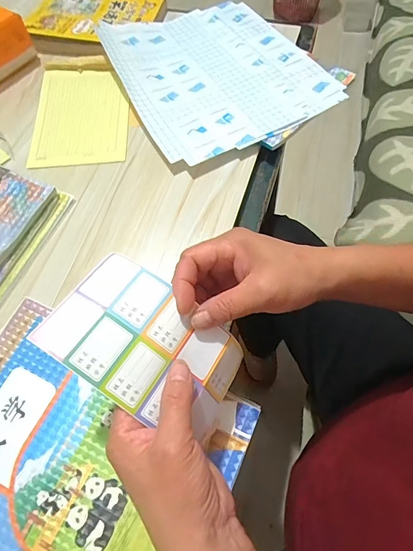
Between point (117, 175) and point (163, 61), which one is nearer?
point (117, 175)

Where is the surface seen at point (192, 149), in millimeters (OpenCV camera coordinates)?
(-18, -157, 446)

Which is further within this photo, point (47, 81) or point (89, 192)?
point (47, 81)

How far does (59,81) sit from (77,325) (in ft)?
1.489

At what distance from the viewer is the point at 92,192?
0.450 metres

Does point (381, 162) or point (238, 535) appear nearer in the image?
point (238, 535)

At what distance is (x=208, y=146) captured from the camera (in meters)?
0.445

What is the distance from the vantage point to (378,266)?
27.2 cm

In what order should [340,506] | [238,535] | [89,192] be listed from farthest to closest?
[89,192] → [340,506] → [238,535]

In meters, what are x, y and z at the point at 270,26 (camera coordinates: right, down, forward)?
(0.102, -0.394, 0.563)

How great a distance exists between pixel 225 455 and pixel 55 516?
143 millimetres

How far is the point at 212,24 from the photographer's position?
569 millimetres

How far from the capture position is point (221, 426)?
30.6 cm

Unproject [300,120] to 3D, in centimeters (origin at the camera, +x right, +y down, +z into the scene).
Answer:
(12.2, -20.2, 46.3)

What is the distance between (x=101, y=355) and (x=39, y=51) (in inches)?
22.52

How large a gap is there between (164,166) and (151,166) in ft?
0.062

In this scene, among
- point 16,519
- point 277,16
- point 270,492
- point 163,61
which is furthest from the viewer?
point 277,16

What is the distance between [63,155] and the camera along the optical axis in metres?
0.471

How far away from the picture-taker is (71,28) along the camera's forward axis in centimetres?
56.8

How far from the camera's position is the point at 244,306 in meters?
0.250

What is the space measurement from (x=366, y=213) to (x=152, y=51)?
44.2 cm

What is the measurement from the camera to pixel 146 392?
24.2cm

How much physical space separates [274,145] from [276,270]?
256mm
